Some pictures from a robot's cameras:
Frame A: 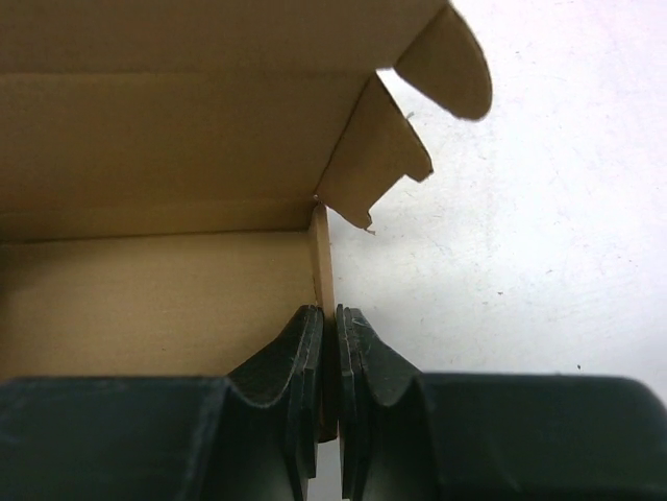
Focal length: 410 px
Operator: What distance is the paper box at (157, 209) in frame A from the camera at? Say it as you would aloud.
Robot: one hundred thirty-six millimetres
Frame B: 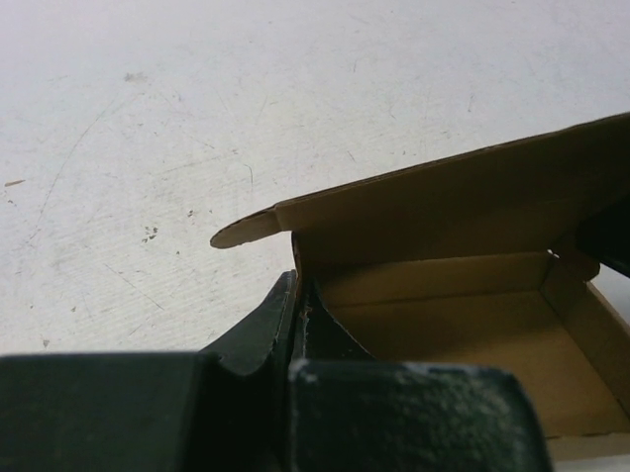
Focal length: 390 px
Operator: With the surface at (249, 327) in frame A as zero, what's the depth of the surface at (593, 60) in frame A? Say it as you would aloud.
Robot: sixty-one millimetres
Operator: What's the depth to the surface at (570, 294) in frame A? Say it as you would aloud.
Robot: one hundred ninety-six millimetres
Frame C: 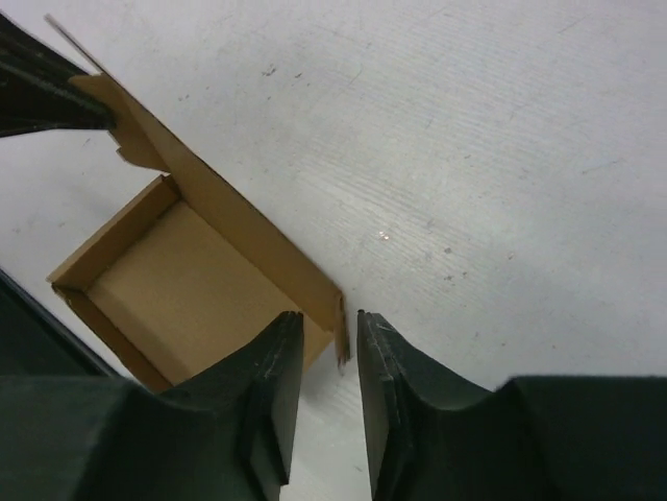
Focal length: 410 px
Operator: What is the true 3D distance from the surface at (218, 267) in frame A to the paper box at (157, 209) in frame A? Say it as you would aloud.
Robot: thirty-six millimetres
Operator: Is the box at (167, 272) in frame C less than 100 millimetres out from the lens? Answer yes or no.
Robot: no
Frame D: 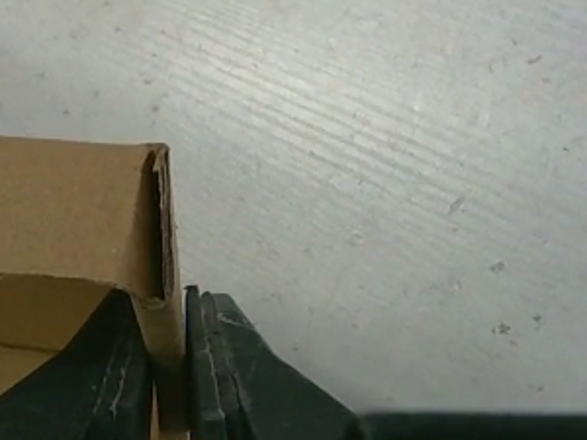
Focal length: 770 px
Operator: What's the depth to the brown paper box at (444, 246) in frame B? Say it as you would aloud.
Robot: one hundred sixty-eight millimetres
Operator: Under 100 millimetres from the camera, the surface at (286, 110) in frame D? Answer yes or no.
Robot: no
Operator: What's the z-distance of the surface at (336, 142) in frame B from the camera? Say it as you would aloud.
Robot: two hundred seventy millimetres
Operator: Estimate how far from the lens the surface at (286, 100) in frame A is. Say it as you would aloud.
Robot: eighty-four millimetres
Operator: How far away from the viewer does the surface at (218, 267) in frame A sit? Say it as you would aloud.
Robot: one hundred sixty-two millimetres
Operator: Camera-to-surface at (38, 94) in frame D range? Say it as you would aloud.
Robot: two hundred seventy-four millimetres
